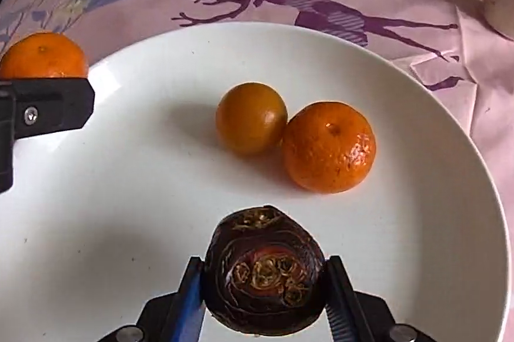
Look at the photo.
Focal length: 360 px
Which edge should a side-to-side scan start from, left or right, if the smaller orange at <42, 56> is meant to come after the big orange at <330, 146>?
Right
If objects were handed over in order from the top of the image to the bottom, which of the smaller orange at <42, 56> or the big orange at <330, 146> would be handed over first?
The smaller orange
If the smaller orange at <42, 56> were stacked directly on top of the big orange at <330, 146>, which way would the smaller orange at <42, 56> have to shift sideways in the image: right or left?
Right
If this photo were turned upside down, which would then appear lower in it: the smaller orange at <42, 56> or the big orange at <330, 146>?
The smaller orange
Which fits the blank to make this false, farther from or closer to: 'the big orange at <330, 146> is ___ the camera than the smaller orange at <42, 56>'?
Closer to
